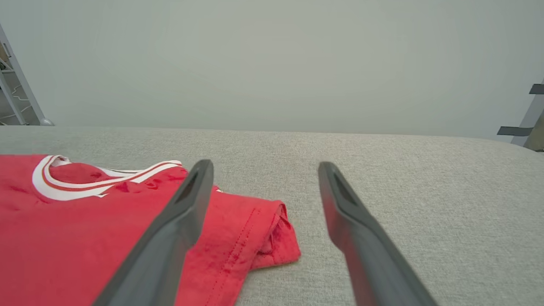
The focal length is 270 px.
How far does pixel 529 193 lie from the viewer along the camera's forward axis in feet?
0.940

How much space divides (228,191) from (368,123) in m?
0.418

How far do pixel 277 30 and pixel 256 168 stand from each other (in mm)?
321

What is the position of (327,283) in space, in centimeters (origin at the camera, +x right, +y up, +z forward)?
(3.9, -9.3, 19.6)

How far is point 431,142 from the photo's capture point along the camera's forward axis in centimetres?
38.4

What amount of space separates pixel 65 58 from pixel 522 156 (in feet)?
2.926

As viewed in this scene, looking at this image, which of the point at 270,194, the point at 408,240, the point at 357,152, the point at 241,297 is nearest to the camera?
the point at 241,297

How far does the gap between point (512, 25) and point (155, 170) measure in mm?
613

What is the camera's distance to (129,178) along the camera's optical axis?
0.864ft

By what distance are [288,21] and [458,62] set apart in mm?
325

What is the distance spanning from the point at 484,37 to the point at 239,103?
0.477 meters

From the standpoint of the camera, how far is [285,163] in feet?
1.058

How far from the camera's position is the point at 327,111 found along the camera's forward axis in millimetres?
586

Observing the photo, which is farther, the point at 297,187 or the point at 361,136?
the point at 361,136

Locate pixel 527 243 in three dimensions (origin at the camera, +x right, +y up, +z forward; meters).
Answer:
(0.215, -0.076, 0.230)

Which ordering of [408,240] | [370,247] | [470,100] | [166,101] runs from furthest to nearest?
[166,101] > [470,100] > [408,240] > [370,247]

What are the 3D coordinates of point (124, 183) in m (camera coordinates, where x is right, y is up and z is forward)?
(-0.145, -0.030, 0.254)

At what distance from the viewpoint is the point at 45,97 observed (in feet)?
2.186

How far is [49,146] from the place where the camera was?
35.4 cm

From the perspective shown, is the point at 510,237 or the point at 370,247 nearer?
the point at 370,247

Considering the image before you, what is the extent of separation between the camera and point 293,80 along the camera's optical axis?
557mm

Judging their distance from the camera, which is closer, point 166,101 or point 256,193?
point 256,193

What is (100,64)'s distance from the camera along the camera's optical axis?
1.940 feet
